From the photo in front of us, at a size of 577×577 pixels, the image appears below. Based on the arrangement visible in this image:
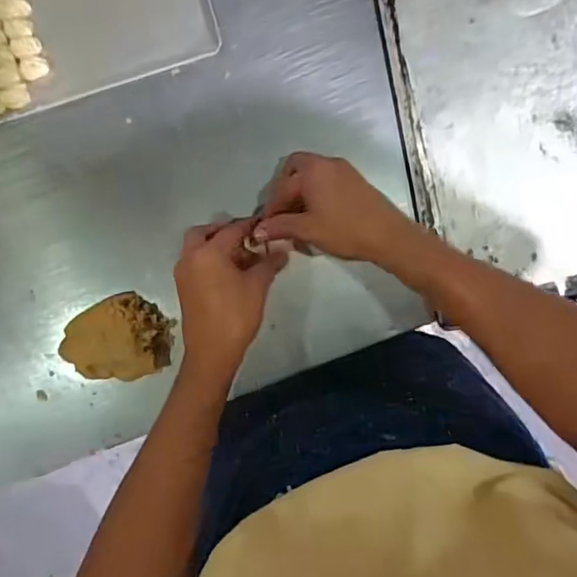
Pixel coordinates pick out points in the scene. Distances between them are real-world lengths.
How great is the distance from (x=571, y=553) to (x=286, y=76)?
0.48m

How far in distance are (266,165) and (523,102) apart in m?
0.27

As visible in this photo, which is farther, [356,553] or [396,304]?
[396,304]

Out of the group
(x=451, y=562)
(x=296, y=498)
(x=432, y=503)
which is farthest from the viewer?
(x=296, y=498)

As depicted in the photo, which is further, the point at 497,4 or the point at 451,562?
the point at 497,4

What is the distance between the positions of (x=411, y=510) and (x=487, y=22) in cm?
48.0

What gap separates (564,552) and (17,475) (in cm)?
59.5

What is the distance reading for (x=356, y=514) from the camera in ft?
1.21

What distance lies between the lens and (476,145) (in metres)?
0.59

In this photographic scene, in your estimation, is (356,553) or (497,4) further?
(497,4)

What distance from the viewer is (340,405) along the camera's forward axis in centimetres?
61.9

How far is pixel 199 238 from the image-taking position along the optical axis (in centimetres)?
54.1

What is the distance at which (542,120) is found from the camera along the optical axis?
587 mm

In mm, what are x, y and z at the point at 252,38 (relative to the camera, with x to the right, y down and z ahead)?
(-41, -269, 571)

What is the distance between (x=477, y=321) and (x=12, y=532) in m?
1.82

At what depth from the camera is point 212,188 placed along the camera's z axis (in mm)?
603

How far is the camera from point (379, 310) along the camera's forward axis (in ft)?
2.02

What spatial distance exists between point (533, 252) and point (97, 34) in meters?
0.52

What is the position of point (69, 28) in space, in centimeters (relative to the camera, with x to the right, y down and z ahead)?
(-24.0, -28.5, 56.0)

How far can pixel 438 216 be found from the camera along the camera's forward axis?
0.59 m

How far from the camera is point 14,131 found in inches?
22.72

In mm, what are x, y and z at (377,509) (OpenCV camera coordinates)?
(55, 142, 366)

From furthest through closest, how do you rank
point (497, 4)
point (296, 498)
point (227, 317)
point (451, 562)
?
point (497, 4) > point (227, 317) > point (296, 498) > point (451, 562)
